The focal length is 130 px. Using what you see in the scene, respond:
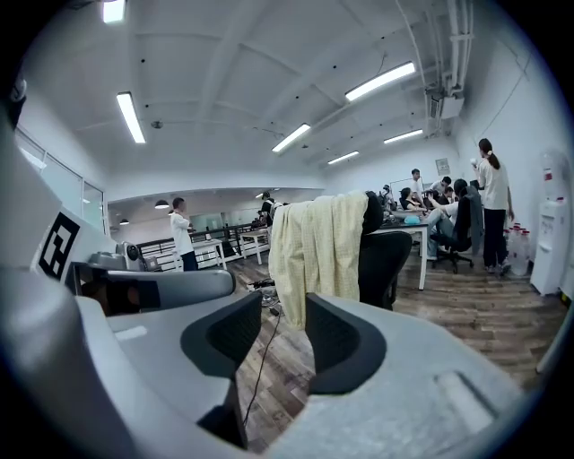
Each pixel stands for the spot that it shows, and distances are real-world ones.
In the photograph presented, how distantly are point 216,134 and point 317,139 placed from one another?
3184 millimetres

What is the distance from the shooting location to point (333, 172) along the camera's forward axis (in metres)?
5.847

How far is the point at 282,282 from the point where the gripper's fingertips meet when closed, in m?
0.205

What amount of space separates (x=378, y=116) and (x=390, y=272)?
460.1 cm

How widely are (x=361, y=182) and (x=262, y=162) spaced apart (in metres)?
3.970

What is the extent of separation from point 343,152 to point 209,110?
4714 mm

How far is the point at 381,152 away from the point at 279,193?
439.7 cm

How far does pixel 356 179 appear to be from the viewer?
5.094 m

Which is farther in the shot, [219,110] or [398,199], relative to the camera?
[398,199]

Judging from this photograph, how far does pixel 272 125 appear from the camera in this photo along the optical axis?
128.46 inches

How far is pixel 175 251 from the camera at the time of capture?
6.611ft

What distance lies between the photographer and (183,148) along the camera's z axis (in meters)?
2.865

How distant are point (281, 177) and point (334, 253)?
4.915 metres

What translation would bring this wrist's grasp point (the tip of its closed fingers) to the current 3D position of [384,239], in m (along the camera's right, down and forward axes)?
(0.299, -0.013, 0.237)

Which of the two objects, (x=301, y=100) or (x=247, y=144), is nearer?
(x=301, y=100)

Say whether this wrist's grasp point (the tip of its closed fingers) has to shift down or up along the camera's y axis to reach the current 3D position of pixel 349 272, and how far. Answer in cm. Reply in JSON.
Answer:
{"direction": "down", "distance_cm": 3.6}

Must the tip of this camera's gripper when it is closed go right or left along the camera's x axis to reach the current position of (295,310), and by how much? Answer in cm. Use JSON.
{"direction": "right", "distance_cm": 3.2}

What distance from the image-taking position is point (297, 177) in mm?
5272

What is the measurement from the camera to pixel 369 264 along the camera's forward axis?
0.411 meters

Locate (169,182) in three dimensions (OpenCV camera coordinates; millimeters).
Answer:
(-2893, -1104, 2747)

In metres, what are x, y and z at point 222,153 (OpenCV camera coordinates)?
(-1.821, -2.145, 3.548)

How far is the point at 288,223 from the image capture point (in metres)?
0.313

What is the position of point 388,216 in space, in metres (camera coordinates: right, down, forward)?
(1.249, -0.114, 1.390)

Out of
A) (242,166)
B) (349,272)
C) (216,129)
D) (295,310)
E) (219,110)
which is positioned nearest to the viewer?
(349,272)

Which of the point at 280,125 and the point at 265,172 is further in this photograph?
the point at 265,172

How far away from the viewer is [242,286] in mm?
2105

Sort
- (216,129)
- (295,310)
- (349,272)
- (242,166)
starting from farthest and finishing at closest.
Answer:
1. (242,166)
2. (216,129)
3. (295,310)
4. (349,272)
